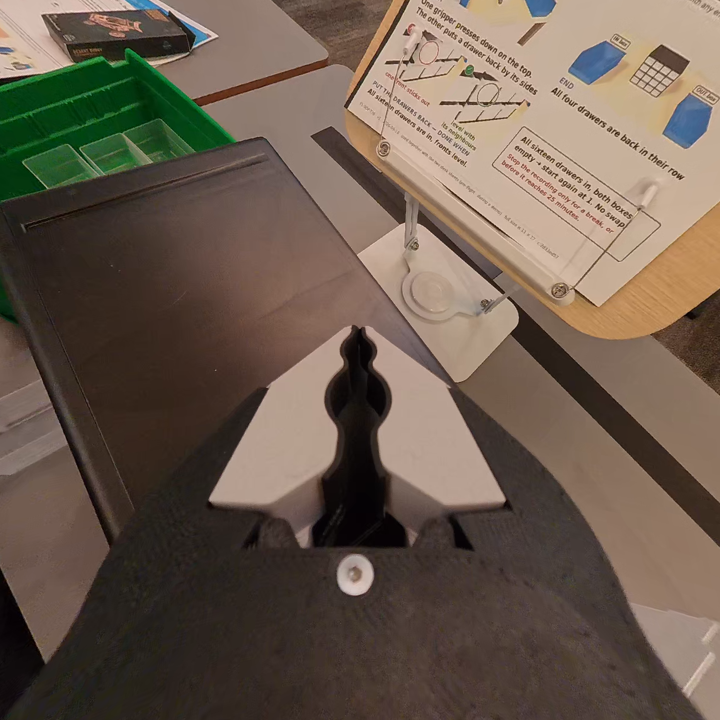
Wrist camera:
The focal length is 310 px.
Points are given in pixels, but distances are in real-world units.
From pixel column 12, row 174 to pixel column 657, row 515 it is 34.6 in.
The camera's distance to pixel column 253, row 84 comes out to 21.8 in.
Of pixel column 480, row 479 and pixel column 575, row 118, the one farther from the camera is pixel column 575, row 118.
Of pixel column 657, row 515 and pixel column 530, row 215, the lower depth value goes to pixel column 530, row 215.
